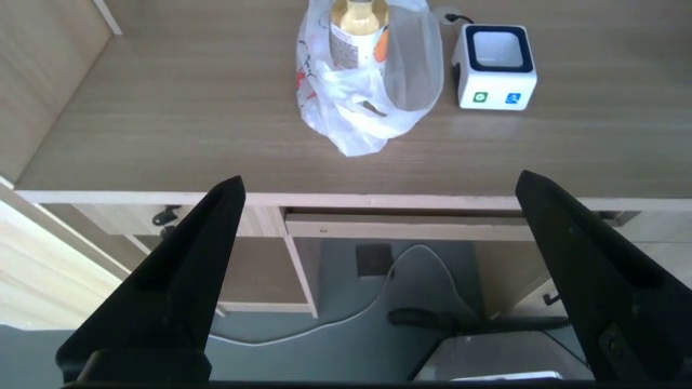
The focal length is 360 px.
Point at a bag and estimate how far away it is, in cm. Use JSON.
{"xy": [335, 91], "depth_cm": 36.7}
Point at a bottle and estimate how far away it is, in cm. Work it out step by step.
Position in the image: (359, 28)
Endpoints: (330, 36), (387, 36)
Apparent size = 387 - 330 = 57 px
Actual size ~ 6.9 cm
Depth = focal length * actual size / apparent size = 360 * 6.9 / 57 = 43.6 cm
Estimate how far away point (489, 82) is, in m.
0.481
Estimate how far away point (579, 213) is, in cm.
9.9
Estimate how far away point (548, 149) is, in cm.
47.9
